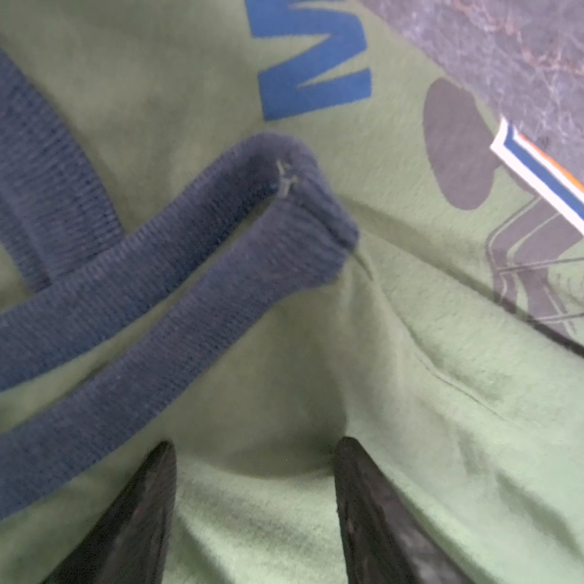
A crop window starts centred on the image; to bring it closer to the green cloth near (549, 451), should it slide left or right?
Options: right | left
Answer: right
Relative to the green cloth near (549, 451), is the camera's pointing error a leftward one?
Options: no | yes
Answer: yes
